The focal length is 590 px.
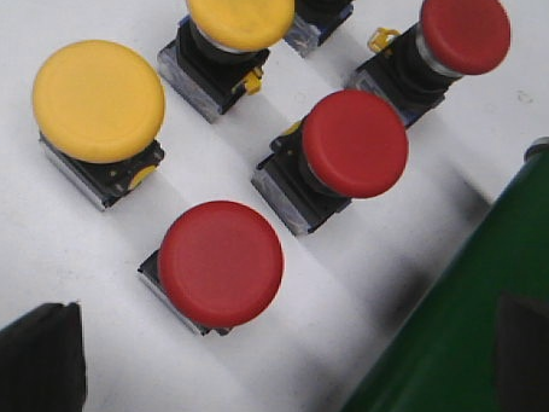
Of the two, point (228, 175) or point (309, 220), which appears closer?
point (309, 220)

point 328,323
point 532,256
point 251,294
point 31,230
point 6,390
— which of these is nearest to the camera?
point 6,390

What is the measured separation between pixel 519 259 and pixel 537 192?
0.029 meters

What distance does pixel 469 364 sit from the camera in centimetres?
19.9

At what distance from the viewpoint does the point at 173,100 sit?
26.4 cm

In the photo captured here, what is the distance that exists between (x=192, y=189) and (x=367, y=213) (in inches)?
3.24

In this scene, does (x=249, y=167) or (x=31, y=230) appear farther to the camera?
(x=249, y=167)

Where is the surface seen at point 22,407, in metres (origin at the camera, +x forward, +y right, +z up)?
(0.081, -0.034, -0.027)

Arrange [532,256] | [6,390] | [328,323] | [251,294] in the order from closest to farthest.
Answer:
[6,390]
[251,294]
[532,256]
[328,323]

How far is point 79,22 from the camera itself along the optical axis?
0.853 ft

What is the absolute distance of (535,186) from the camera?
22.4 centimetres

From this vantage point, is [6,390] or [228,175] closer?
[6,390]

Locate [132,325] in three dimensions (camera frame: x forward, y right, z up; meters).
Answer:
(0.239, -0.057, -0.048)

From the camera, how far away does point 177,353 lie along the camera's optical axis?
0.792 feet

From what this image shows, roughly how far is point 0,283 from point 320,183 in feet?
0.418

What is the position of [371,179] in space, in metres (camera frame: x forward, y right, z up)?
(0.197, 0.032, 0.009)

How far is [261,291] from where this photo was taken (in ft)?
0.589

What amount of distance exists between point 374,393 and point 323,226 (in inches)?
3.69

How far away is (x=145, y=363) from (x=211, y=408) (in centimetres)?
3.3

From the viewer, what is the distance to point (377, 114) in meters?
0.203

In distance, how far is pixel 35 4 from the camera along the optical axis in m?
0.257

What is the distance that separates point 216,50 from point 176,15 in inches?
2.74

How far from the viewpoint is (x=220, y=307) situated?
17.5 cm
